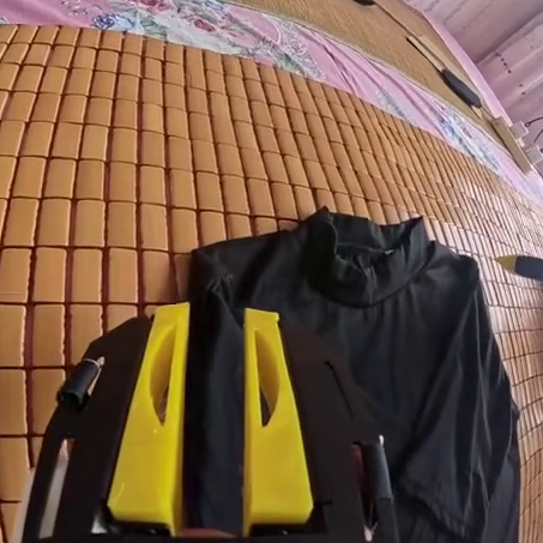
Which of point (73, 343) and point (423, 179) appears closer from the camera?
point (73, 343)

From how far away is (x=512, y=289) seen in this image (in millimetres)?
605

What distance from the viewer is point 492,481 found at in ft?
1.16

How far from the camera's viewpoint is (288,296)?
0.31m

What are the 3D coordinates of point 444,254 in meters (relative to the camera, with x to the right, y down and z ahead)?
(0.250, -0.028, 0.459)

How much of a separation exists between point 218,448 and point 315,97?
0.49 meters

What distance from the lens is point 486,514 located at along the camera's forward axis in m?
0.33

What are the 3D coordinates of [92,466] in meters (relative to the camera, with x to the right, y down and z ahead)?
(-0.038, 0.042, 0.057)

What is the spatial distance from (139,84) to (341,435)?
402 mm

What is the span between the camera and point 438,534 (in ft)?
0.92

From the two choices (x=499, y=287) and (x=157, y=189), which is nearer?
(x=157, y=189)

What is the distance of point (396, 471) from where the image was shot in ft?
0.99

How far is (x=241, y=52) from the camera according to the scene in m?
0.46

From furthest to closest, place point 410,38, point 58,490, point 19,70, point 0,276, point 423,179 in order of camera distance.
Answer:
point 410,38 → point 423,179 → point 19,70 → point 0,276 → point 58,490

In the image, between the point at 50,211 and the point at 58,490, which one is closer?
the point at 58,490

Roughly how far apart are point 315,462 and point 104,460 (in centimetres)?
4.7

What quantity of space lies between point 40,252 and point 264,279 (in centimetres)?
18.9

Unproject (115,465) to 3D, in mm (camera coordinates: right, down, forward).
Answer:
(-33, 42, 59)

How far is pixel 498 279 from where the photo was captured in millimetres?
578

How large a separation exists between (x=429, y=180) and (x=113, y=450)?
0.63 m

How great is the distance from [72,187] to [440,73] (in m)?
1.20

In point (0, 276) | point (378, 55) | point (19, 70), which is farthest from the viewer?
point (378, 55)

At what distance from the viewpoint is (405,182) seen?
20.14 inches
